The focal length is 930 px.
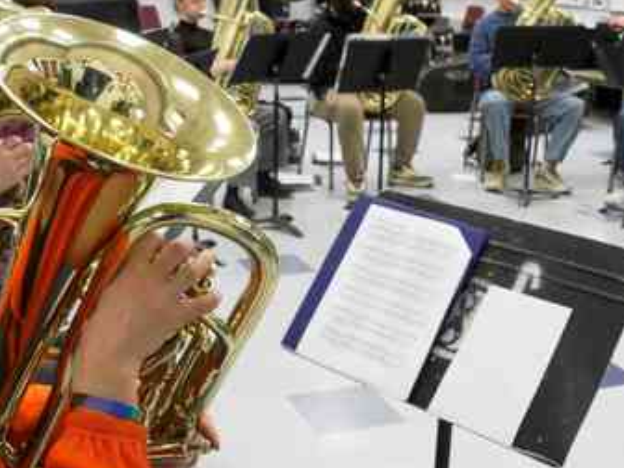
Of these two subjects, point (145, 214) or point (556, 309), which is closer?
point (145, 214)

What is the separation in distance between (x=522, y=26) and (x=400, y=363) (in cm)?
433

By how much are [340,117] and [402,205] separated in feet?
14.5

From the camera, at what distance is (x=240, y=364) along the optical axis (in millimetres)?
3324

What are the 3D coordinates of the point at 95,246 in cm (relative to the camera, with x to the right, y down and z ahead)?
(-26, 1, 110)

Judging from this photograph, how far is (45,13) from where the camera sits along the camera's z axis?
51.7 inches

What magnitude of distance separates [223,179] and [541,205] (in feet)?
15.5

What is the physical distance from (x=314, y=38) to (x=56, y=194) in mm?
3969

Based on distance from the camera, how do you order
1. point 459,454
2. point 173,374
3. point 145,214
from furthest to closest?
point 459,454, point 173,374, point 145,214

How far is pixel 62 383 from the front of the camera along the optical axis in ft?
3.54

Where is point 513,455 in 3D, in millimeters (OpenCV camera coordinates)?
(580, 640, 2704)

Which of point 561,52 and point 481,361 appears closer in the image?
point 481,361

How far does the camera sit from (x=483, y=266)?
4.56ft

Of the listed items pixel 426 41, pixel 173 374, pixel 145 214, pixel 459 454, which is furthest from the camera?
pixel 426 41

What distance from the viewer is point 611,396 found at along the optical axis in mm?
3112

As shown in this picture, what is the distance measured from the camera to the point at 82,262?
3.61 ft

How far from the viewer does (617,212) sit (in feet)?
17.9

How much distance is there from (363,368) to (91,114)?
1.78 ft

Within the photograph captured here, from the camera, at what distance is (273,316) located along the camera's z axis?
150 inches

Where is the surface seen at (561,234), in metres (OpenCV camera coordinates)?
(0.37, 0.00, 1.39)

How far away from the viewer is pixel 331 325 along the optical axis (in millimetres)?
1453

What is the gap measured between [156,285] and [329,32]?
461 centimetres
